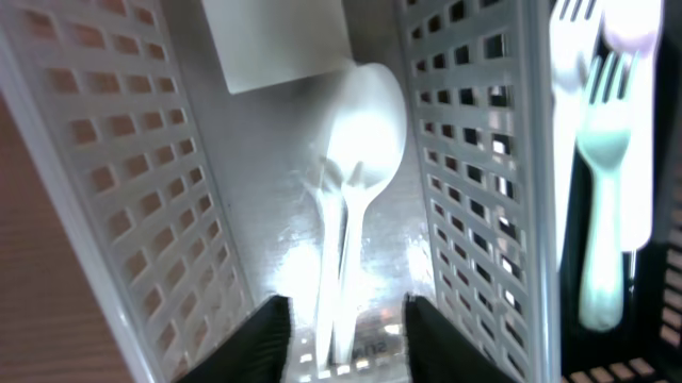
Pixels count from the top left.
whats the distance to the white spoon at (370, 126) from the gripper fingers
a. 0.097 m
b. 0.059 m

a. 0.097 m

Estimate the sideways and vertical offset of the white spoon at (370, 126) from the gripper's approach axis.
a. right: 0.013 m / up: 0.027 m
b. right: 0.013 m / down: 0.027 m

a. right: 0.013 m / up: 0.027 m

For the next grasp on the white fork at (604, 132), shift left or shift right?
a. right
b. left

a. right

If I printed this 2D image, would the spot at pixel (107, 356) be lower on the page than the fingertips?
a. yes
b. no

a. yes

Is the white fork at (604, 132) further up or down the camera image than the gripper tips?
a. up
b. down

a. up

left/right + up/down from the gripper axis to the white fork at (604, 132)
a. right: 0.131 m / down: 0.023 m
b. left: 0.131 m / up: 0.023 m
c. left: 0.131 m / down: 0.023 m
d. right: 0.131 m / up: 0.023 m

d. right: 0.131 m / up: 0.023 m

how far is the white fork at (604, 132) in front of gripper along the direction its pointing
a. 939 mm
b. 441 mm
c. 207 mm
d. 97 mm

d. 97 mm

